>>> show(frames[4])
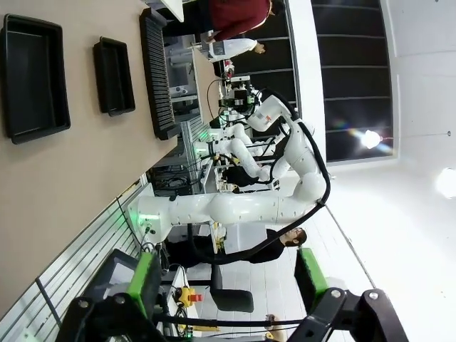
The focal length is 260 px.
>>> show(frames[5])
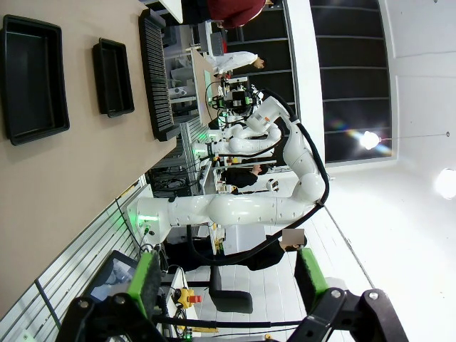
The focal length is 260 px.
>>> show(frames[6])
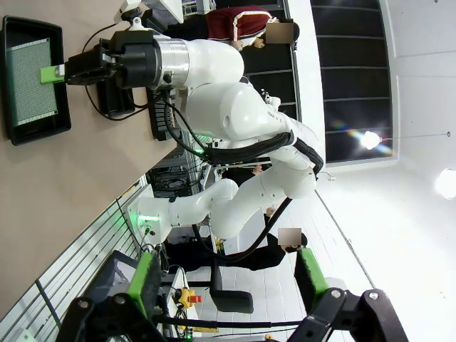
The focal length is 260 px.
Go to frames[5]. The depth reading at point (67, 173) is 40.6 centimetres.
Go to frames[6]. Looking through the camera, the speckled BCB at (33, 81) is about 28.0 centimetres away.
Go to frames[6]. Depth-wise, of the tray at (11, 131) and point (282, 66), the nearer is the tray at (11, 131).
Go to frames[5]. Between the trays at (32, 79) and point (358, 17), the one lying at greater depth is point (358, 17).
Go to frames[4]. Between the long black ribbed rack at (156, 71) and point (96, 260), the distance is 66.0 centimetres.
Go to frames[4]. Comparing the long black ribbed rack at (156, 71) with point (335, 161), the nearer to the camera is the long black ribbed rack at (156, 71).
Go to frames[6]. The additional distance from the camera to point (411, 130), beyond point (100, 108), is 355.6 centimetres.
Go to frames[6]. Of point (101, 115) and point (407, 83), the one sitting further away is point (407, 83).
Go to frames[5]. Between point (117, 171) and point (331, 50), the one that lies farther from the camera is point (331, 50).
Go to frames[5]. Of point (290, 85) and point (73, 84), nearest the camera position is point (73, 84).
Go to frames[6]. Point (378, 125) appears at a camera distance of 483.1 centimetres.
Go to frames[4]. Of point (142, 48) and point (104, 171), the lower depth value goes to point (104, 171).
